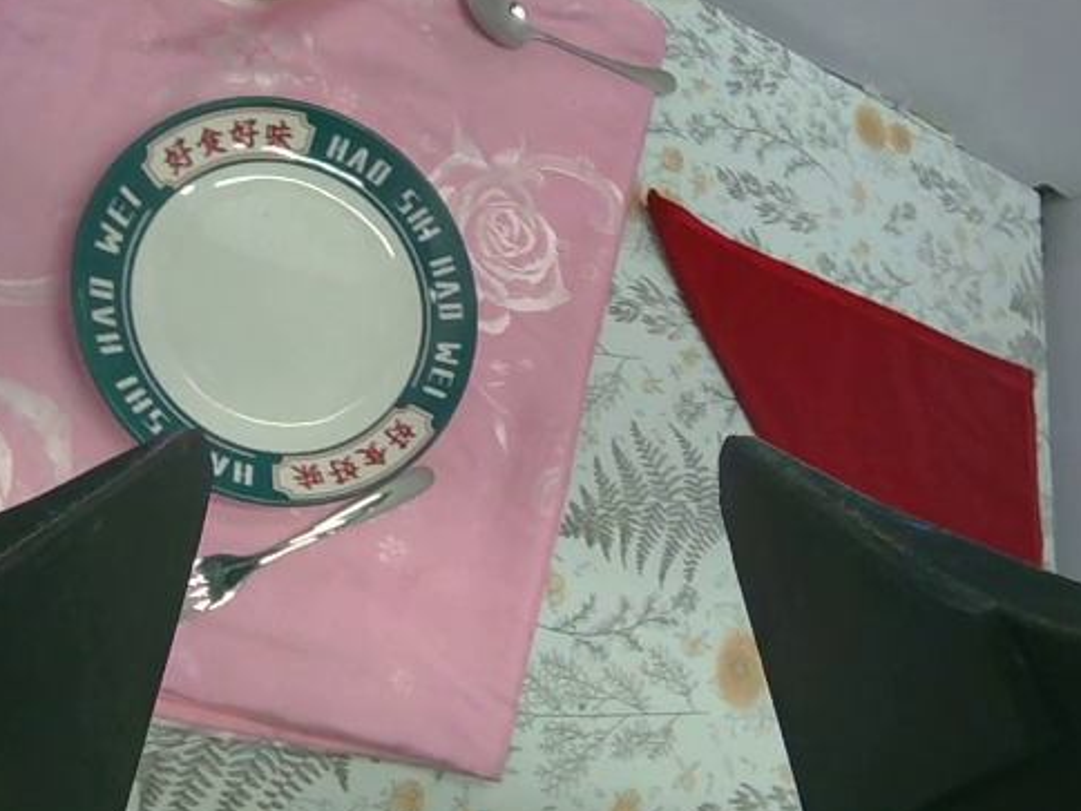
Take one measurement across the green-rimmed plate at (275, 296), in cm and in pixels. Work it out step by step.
Physical size ≈ 19.8 cm
Edge pixels: (100, 182), (450, 415)
Apparent size = sqrt((450 - 100)^2 + (415 - 182)^2) = 420 px
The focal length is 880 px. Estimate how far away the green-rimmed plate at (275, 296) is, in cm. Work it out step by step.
Distance = focal length * physical size / apparent size = 880 * 19.8 / 420 = 41.5 cm
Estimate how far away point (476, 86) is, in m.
0.519
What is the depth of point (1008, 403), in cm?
75.1
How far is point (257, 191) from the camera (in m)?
0.436
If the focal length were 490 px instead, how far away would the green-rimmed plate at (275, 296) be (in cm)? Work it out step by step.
Distance = focal length * physical size / apparent size = 490 * 19.8 / 420 = 23.1 cm
